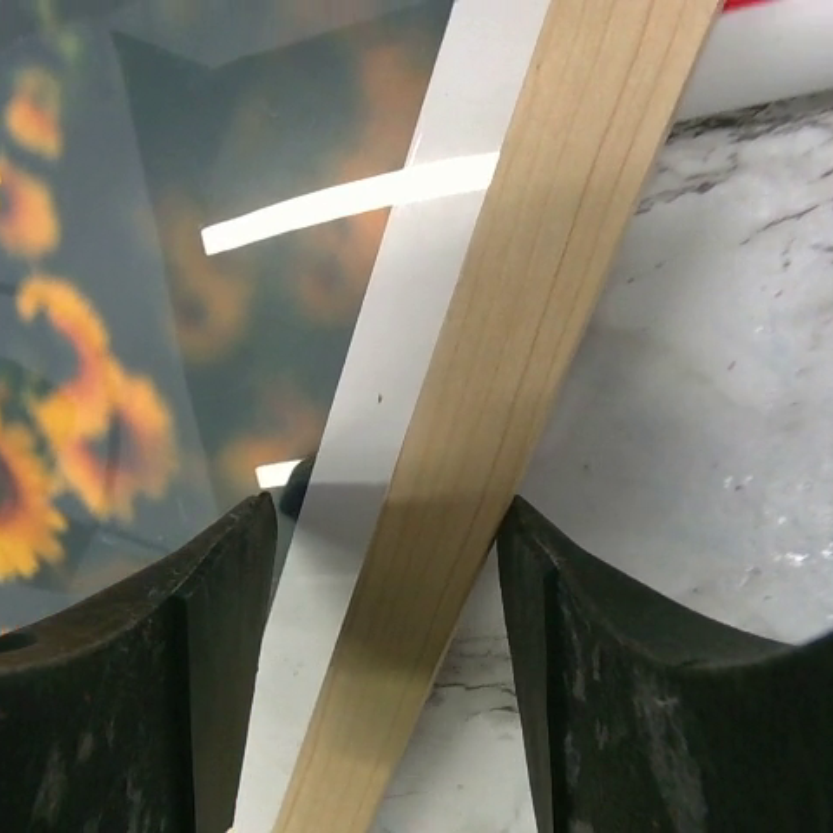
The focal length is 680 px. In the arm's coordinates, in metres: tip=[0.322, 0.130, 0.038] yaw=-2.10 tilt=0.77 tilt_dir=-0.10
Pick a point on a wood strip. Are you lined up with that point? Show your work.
Wood strip: pixel (615, 59)
Where the gripper would land, going straight down: (396, 501)
Offset right in the image ≈ 0.047 m
Offset up in the image ≈ 0.083 m
Image right, in the arm's axes = (cos(yaw), sin(yaw)) = (cos(-2.10), sin(-2.10)) = (-0.505, -0.863)
Image up, in the arm's axes = (-sin(yaw), cos(yaw)) = (0.863, -0.505)
Move = offset right × image right + offset up × image up = 0.047 × (-0.505, -0.863) + 0.083 × (0.863, -0.505) = (0.048, -0.082) m
Target = tip + move = (0.322, 0.130) + (0.048, -0.082) = (0.370, 0.048) m
Distance to move = √(0.048² + (-0.082)²) = 0.095 m
Lined up (within 0.02 m)? 0.095 ≥ 0.02, so no
